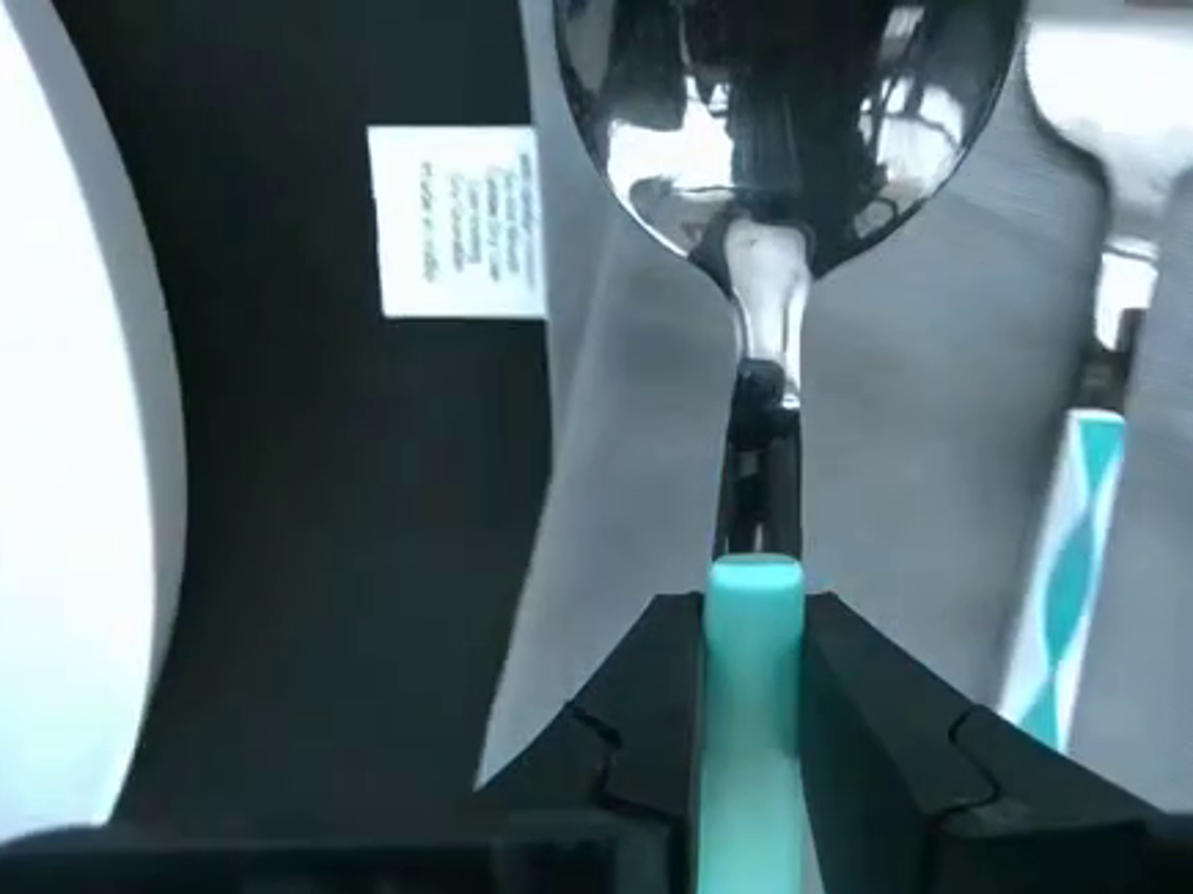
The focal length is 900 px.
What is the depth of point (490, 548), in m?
0.14
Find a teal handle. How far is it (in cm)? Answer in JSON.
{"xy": [754, 609], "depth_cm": 9.4}
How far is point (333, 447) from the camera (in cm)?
13.6
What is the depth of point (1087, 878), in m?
0.05
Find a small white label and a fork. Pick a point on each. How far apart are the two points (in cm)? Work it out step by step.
Small white label: at (454, 174), depth ~ 12.0 cm
Fork: at (1158, 72), depth ~ 10.1 cm
Offset across the image ~ 8.5 cm
Depth offset = 12.0 - 10.1 = 1.9 cm
Straight-line distance = sqrt(offset across the image**2 + depth offset**2) = sqrt(8.5**2 + 1.9**2) = 8.7 cm
